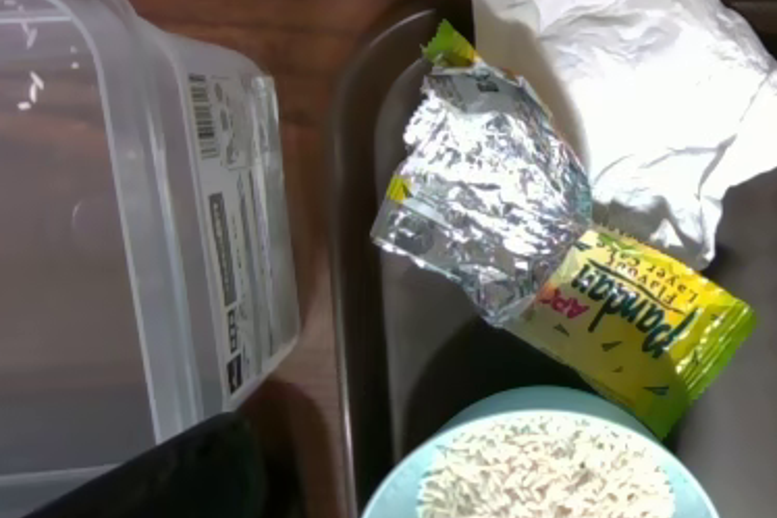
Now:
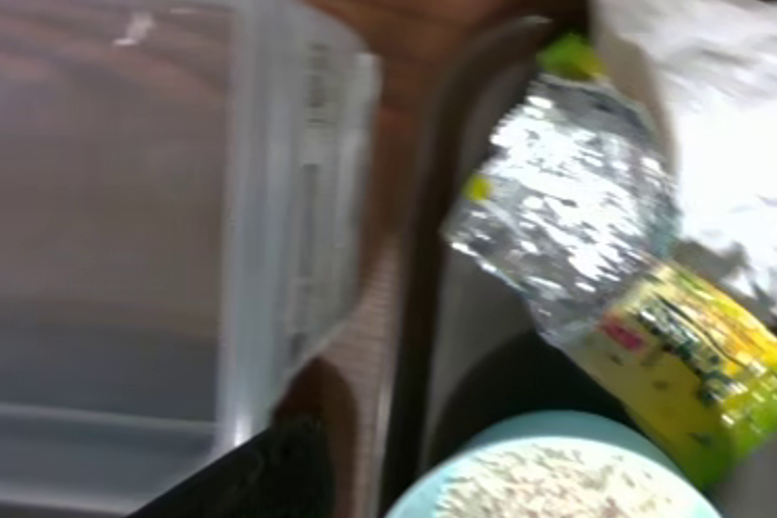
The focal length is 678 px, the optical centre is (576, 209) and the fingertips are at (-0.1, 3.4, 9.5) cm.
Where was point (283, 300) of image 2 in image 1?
[206, 328]
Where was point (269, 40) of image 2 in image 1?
[133, 81]
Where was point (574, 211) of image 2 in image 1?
[495, 193]
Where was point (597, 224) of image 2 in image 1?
[519, 202]
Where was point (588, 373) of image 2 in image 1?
[537, 347]
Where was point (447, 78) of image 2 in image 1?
[345, 86]
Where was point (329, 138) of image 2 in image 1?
[232, 165]
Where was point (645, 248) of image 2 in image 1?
[568, 217]
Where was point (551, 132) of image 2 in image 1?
[454, 121]
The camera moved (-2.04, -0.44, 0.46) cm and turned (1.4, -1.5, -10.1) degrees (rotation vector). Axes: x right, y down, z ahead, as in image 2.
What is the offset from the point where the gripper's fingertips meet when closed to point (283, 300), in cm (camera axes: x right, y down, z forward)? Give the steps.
Same point in image 1: (206, 328)
Lens distortion: small
Without the rotation = (206, 328) rotated by (-1.4, 1.5, 10.1) degrees = (211, 279)
Disparity in x = 211 - 283 = -72 px
Pixels from centre = 211 - 576 = -365 px
Depth = (focal length * move right - pixels from centre * move ahead) / disparity = (678 * (-2.04) - (-365) * 0.46) / (-72) = (-1383.12 - (-167.9)) / (-72) = -1215.22 / (-72) = 16.9 cm
Right of the camera = (x - centre x) * depth / focal length = (283 - 576) * 16.9 / 678 = -7.3 cm
Down from the camera = (y - centre y) * depth / focal length = (300 - 209) * 16.9 / 678 = 2.3 cm
Offset = (right, down, depth) - fingertips = (-7.3, 2.3, 16.9) - (-0.1, 3.4, 9.5) = (-7.2, -1.1, 7.4) cm
If I closed now, would that point be between the fingertips? no
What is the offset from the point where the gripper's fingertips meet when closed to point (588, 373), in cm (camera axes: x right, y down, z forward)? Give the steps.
Same point in image 1: (537, 347)
Lens distortion: small
Without the rotation = (537, 347) rotated by (-1.4, 1.5, 10.1) degrees = (529, 357)
Disparity in x = 529 - 588 = -59 px
Pixels from centre = 529 - 576 = -47 px
Depth = (focal length * move right - pixels from centre * move ahead) / disparity = (678 * (-2.04) - (-47) * 0.46) / (-59) = (-1383.12 - (-21.62)) / (-59) = -1361.5 / (-59) = 23.1 cm
Right of the camera = (x - centre x) * depth / focal length = (588 - 576) * 23.1 / 678 = 0.4 cm
Down from the camera = (y - centre y) * depth / focal length = (373 - 209) * 23.1 / 678 = 5.6 cm
Offset = (right, down, depth) - fingertips = (0.4, 5.6, 23.1) - (-0.1, 3.4, 9.5) = (0.5, 2.2, 13.6) cm
If I closed now, would that point be between the fingertips? no
